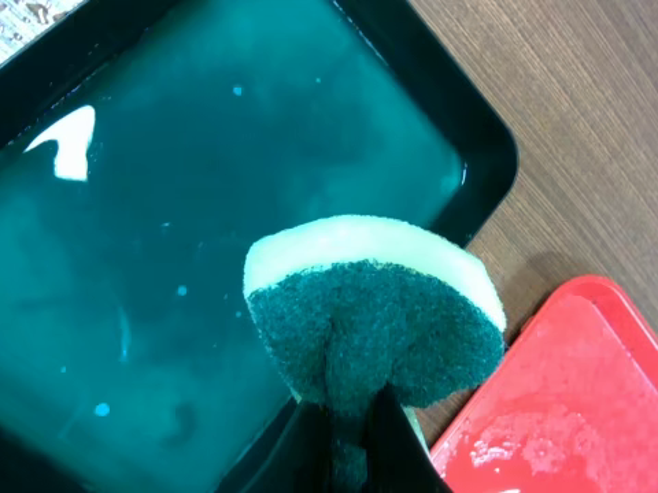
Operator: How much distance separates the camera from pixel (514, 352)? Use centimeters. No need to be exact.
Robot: 27 cm
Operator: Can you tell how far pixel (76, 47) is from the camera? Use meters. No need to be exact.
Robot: 0.18 m
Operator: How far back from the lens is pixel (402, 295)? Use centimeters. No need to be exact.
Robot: 7 cm
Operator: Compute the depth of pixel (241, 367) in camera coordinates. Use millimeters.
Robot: 226 mm
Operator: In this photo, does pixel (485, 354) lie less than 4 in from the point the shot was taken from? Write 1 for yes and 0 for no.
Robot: 1
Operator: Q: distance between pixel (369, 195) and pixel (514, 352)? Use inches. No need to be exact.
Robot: 5 in
